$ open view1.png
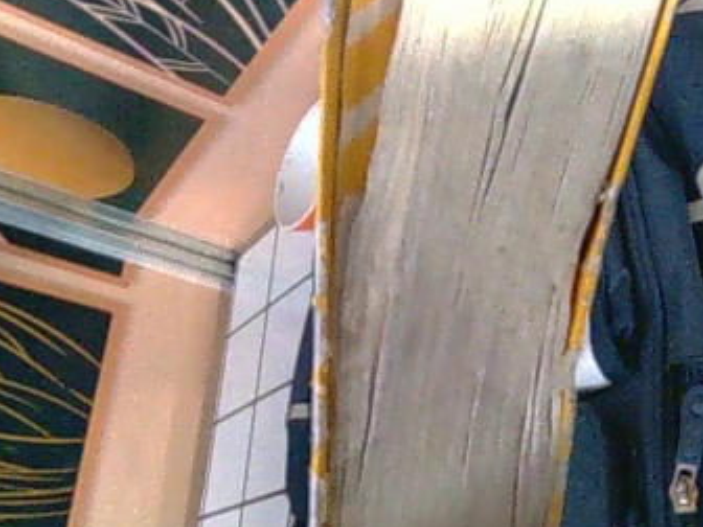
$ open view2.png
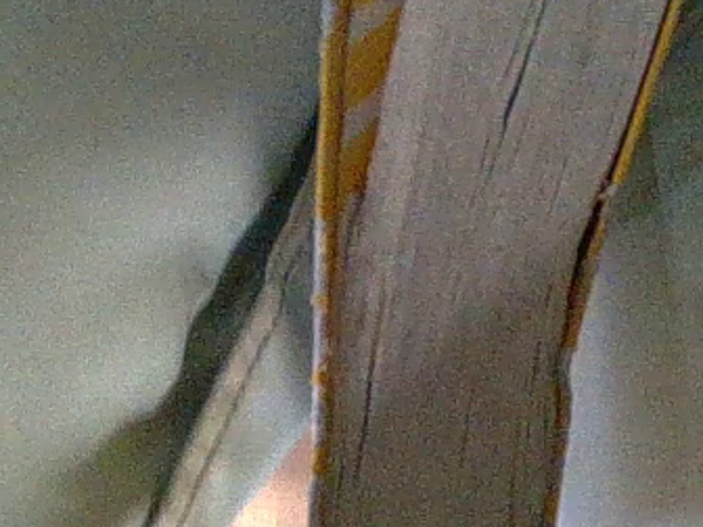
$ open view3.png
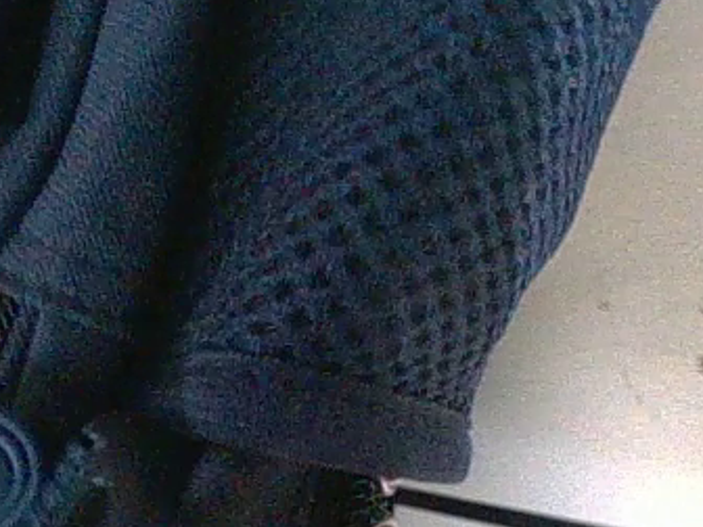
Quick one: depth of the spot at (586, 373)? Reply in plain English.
The estimated depth of the spot at (586, 373) from the camera is 145 millimetres.
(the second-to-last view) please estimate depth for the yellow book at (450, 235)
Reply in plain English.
The camera sees the yellow book at (450, 235) at a depth of 60 millimetres.
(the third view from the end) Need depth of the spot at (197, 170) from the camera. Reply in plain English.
The spot at (197, 170) is at a depth of 879 millimetres.
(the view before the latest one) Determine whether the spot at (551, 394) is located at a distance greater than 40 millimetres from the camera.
yes
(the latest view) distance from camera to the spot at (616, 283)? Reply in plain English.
The range from the camera to the spot at (616, 283) is 144 millimetres.
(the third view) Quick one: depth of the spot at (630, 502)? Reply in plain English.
From the lens, the spot at (630, 502) is about 137 millimetres away.
